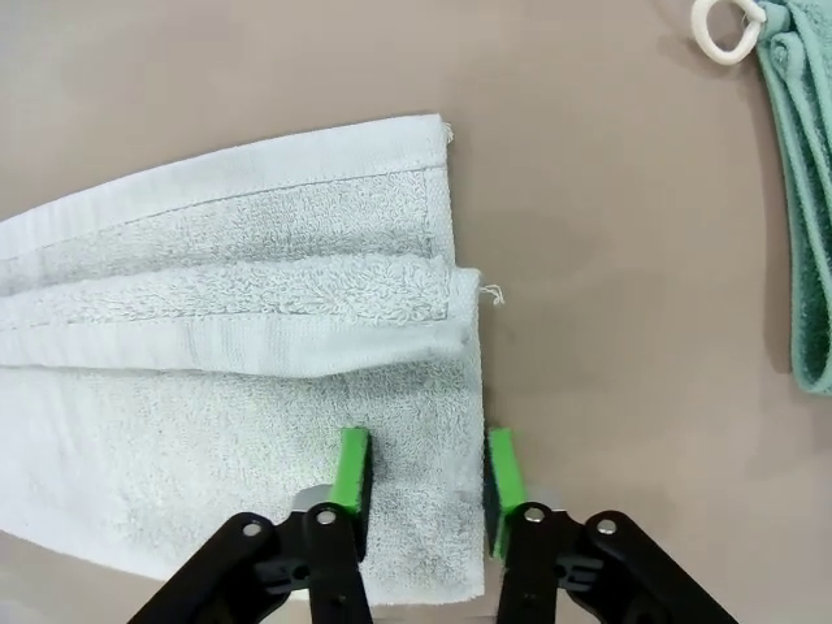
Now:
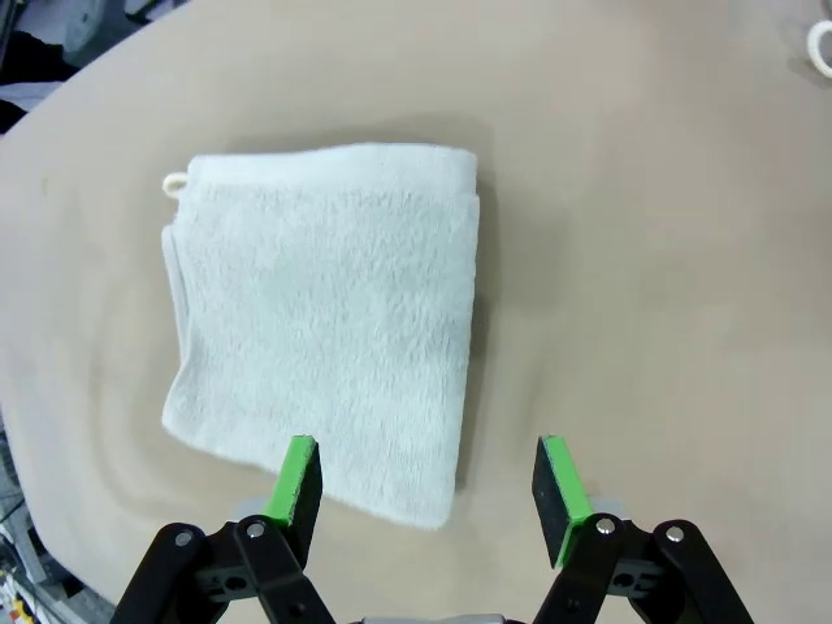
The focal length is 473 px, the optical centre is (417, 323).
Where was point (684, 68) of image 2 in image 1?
[488, 64]
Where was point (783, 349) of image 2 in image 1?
[631, 434]
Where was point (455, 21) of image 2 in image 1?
[182, 33]
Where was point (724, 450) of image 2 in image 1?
hidden
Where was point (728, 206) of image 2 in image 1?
[549, 260]
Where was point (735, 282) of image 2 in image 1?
[559, 362]
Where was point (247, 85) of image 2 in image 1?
out of view
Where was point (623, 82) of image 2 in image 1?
[394, 93]
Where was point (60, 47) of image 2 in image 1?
out of view
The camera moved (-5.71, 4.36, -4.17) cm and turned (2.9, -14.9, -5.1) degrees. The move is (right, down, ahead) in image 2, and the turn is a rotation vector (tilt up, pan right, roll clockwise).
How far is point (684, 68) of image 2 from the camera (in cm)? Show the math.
In image 1: (488, 64)
Lens distortion: too large to triangulate
Estimated depth ≈ 16.6 cm
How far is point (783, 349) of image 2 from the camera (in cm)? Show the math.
In image 1: (631, 434)
Lens distortion: too large to triangulate
Estimated depth ≈ 16.9 cm
